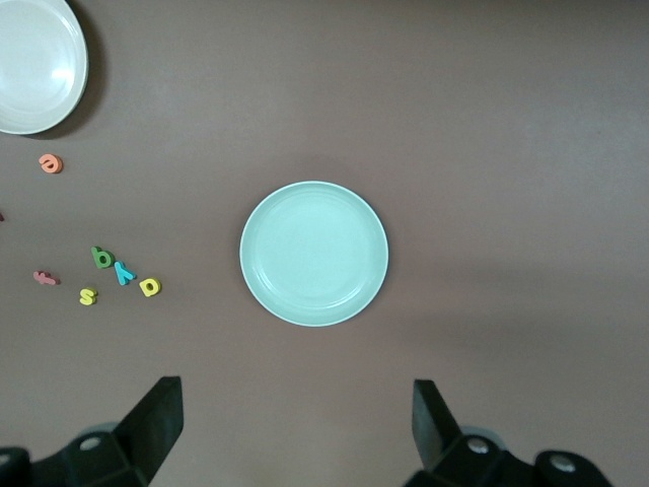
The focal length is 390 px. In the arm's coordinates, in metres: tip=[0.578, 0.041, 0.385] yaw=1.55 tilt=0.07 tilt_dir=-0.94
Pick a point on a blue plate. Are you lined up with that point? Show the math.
Blue plate: pixel (314, 242)
Going straight down, the gripper lands at: (332, 244)
Gap right in the image ~ -0.024 m
Gap up in the image ~ 0.002 m
Image right, in the arm's axes = (cos(yaw), sin(yaw)) = (cos(1.55), sin(1.55)) = (0.021, 1.000)
Image up, in the arm's axes = (-sin(yaw), cos(yaw)) = (-1.000, 0.021)
Move = gap right * image right + gap up * image up = -0.024 * (0.021, 1.000) + 0.002 * (-1.000, 0.021) = (-0.003, -0.024) m
New position = tip + move = (0.578, 0.041) + (-0.003, -0.024) = (0.575, 0.017) m
Length of the move = sqrt((-0.003)**2 + (-0.024)**2) = 0.024 m
Lined up (within 0.02 m)? 0.024 >= 0.02, so no
